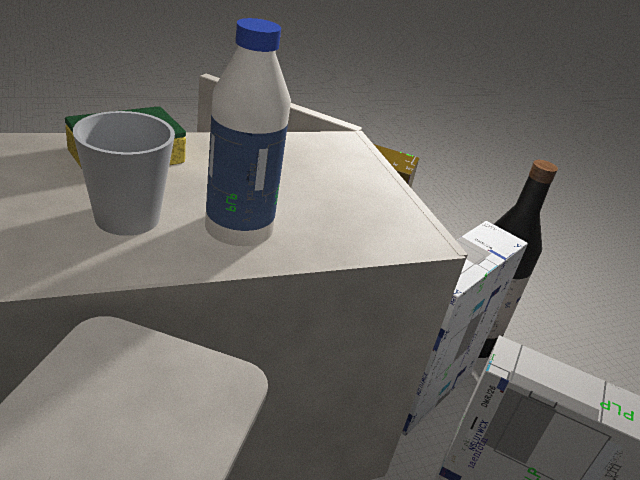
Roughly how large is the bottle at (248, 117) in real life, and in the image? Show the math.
True size ≈ 16.9 cm
Edges: (232, 244), (262, 19)
Size in pixels = √((262 - 232)² + (244 - 19)²) = 227 px
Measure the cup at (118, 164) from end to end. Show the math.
True size ≈ 9.4 cm
Edges: (107, 231), (127, 111)
Size in pixels = √((127 - 107)² + (231 - 111)²) = 122 px
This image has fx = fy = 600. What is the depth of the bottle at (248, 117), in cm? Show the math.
Distance from the camera = focal length · true size / size in pixels = 600 · 16.9 / 227 = 44.7 cm
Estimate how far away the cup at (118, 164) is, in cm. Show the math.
Distance from the camera = focal length · true size / size in pixels = 600 · 9.4 / 122 = 46.2 cm
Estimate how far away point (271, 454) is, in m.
0.59
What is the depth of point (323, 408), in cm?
57.0
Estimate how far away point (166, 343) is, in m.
0.40
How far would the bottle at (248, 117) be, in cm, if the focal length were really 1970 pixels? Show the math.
Distance from the camera = focal length · true size / size in pixels = 1970 · 16.9 / 227 = 146.7 cm
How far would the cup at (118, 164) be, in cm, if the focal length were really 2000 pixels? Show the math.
Distance from the camera = focal length · true size / size in pixels = 2000 · 9.4 / 122 = 154.1 cm
